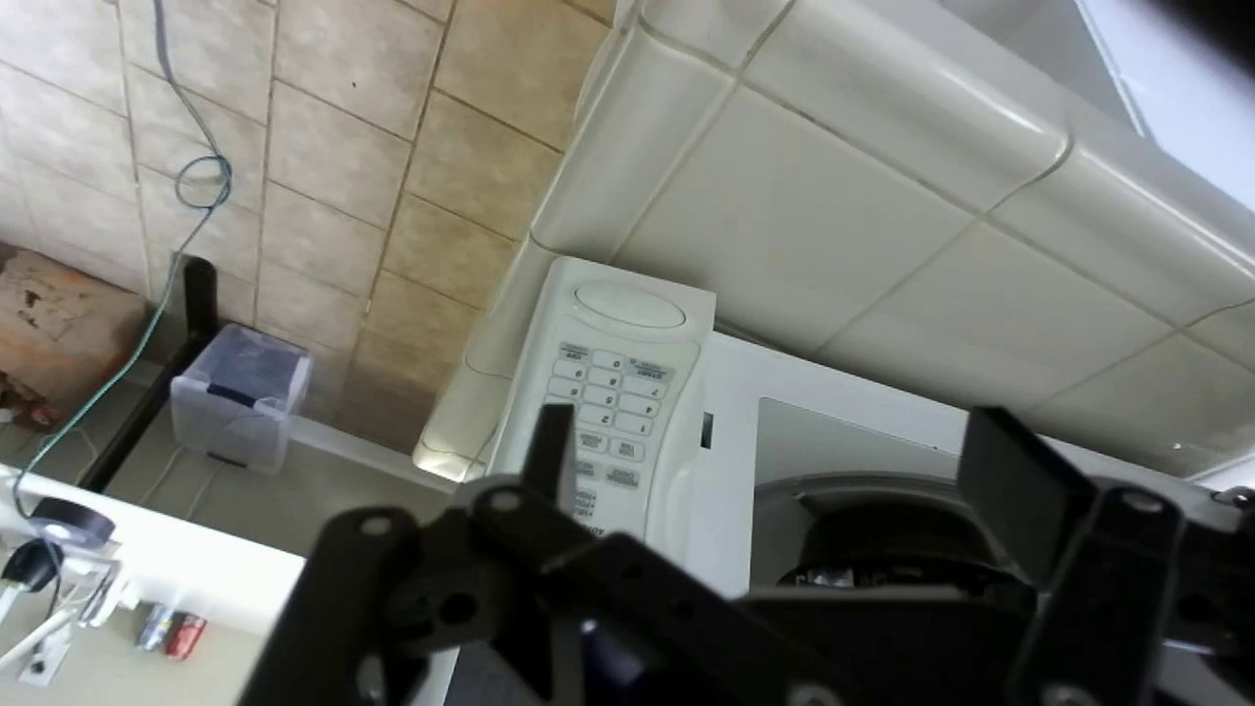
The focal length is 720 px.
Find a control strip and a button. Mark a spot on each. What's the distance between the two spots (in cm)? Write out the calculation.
Control strip: at (606, 408), depth ≈ 36.9 cm
Button: at (628, 304), depth ≈ 41.0 cm
Difference in the image plane ≈ 5.7 cm
Depth difference = 41.0 - 36.9 = 4.1 cm
Total distance = √(difference in the image plane² + depth difference²) = √(5.7² + 4.1²) = 7.0 cm
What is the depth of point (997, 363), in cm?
47.4
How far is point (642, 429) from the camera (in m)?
0.366
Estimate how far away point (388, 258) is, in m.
1.903
